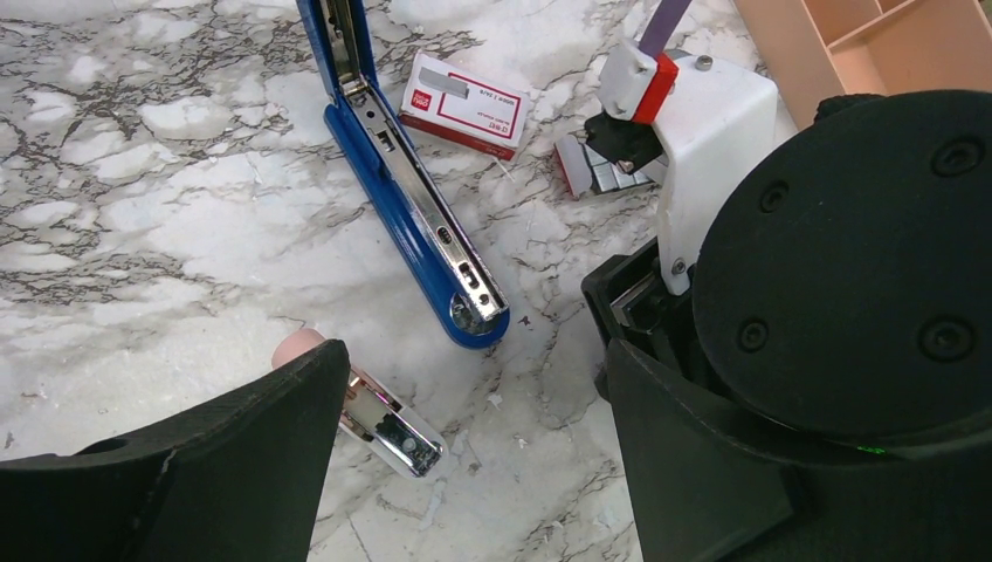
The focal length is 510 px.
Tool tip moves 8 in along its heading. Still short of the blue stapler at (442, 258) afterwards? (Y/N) N
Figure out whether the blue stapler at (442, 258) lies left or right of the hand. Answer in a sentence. I'd say left.
